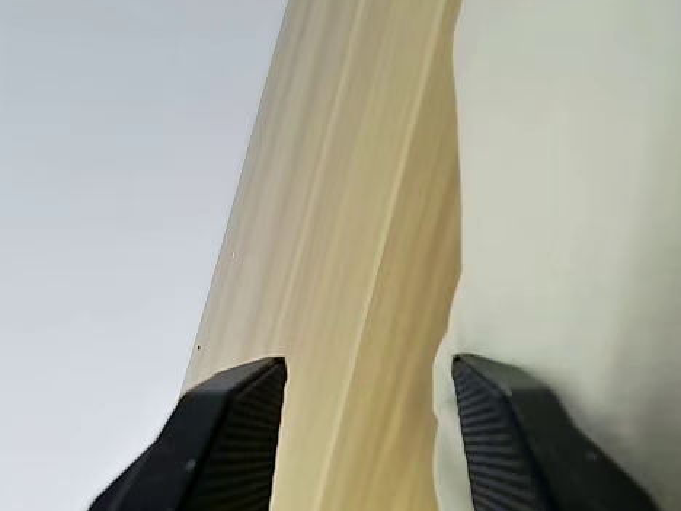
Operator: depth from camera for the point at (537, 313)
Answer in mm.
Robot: 86 millimetres.
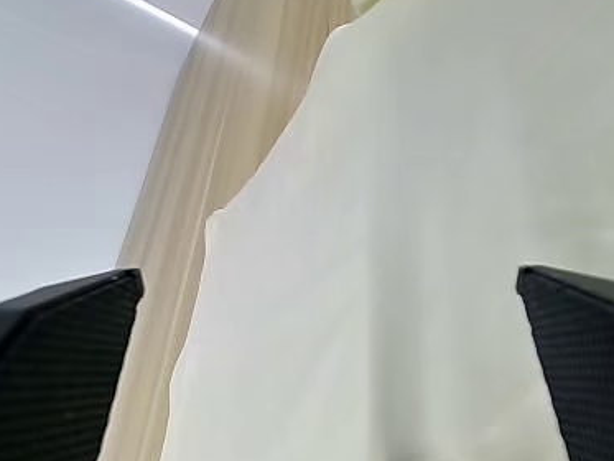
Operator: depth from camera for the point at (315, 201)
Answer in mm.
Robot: 280 millimetres.
